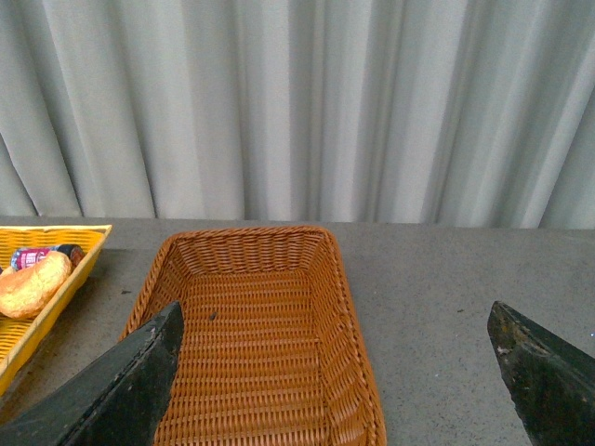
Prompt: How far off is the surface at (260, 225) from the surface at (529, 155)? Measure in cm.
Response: About 49.7 centimetres, straight-line.

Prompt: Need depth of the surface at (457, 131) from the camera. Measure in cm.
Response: 65.0 centimetres or so.

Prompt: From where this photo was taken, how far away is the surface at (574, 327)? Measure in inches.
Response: Estimated at 18.6 inches.

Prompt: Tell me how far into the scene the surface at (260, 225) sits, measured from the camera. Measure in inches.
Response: The camera is 27.8 inches from the surface at (260, 225).

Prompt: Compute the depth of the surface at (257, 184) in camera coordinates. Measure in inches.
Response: Close to 27.5 inches.

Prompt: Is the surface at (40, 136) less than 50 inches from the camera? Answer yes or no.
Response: Yes

